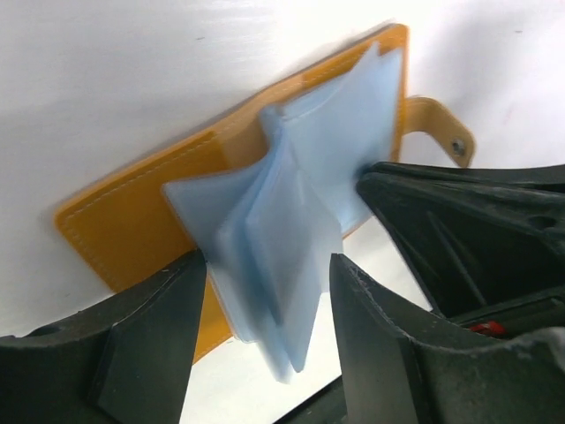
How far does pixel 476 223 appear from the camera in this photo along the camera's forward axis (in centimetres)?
16.2

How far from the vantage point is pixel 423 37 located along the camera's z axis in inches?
7.34

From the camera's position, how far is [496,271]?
6.45 inches

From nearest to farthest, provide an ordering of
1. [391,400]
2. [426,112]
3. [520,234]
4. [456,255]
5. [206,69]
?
[391,400], [206,69], [520,234], [456,255], [426,112]

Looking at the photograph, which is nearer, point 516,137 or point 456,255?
point 456,255

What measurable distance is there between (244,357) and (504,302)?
14.0 centimetres

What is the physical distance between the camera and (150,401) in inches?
3.39

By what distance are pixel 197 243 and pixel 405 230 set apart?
100 millimetres

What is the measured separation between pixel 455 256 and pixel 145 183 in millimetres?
135

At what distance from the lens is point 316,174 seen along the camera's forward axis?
179 mm

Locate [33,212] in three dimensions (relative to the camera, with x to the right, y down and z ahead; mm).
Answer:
(-74, 0, 113)

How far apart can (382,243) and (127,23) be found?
0.205m

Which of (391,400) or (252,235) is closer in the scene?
(391,400)

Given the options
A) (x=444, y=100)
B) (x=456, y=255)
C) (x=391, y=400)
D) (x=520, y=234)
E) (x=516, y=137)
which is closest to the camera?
(x=391, y=400)

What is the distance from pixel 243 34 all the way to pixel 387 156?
11.3 centimetres

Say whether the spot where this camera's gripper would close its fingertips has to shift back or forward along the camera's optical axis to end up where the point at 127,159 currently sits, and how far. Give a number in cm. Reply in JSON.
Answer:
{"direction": "back", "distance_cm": 2.6}

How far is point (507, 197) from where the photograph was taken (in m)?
0.161

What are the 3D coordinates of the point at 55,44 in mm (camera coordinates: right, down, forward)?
(-58, -43, 97)

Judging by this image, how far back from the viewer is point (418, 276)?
0.186m

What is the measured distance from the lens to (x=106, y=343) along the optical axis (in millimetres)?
66

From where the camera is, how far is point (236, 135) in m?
0.145

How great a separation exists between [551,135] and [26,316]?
0.447 metres

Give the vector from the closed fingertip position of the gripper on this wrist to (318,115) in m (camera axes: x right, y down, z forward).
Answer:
(0.020, -0.059, 0.012)

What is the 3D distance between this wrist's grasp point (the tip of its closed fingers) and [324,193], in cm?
5.6

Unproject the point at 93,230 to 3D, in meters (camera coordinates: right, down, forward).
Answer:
(-0.063, 0.006, 0.127)

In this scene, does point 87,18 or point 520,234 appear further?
point 520,234

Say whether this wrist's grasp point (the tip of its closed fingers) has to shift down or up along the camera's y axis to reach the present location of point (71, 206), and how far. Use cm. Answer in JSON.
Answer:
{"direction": "up", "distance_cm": 2.0}
